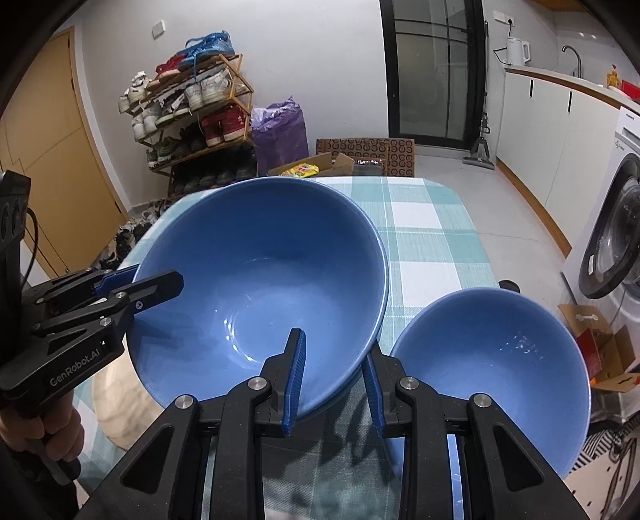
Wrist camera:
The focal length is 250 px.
Which object has the greater depth, the spot at (368, 337) or the spot at (366, 68)? Use a full sentence.
Measured from the camera, the farther of the spot at (368, 337) and the spot at (366, 68) is the spot at (366, 68).
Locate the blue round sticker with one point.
I can't find the blue round sticker in this picture.
Find a smaller blue bowl. Give the pixel, then the depth in centimetres.
(492, 368), 17.9cm
